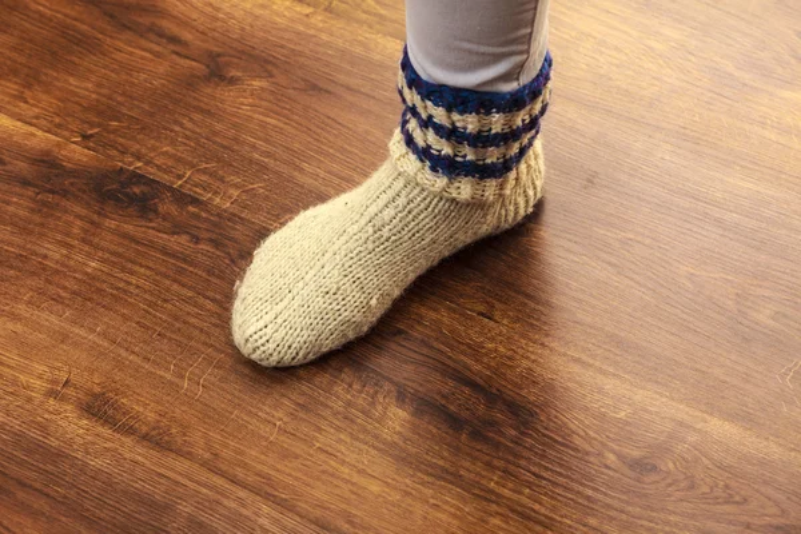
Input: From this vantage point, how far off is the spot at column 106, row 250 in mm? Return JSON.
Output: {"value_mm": 988}
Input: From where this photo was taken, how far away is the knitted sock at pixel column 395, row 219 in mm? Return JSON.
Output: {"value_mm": 934}
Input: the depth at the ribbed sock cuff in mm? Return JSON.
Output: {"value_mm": 853}
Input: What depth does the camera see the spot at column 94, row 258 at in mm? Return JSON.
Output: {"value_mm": 984}
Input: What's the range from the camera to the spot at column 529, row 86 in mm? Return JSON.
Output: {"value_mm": 851}
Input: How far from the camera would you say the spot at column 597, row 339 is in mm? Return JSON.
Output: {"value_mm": 948}
